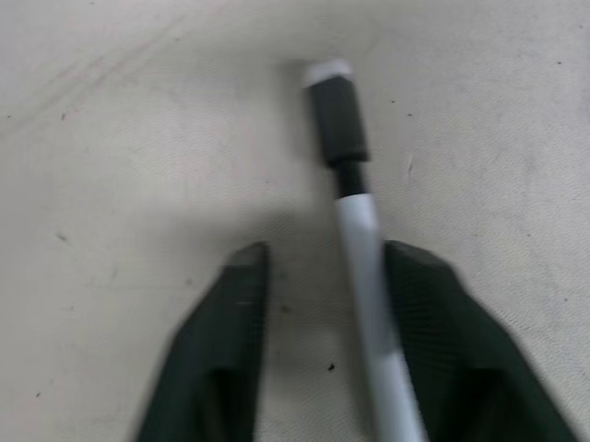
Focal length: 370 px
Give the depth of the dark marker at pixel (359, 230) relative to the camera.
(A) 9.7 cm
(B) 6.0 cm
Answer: (A) 9.7 cm
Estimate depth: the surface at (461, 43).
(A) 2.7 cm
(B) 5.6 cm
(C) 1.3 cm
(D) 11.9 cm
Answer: (D) 11.9 cm
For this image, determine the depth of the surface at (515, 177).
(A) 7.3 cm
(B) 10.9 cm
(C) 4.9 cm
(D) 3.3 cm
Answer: (B) 10.9 cm
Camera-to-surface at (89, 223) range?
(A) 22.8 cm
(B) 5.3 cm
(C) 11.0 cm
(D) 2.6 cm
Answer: (C) 11.0 cm
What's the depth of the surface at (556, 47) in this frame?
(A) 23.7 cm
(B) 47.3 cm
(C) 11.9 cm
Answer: (C) 11.9 cm
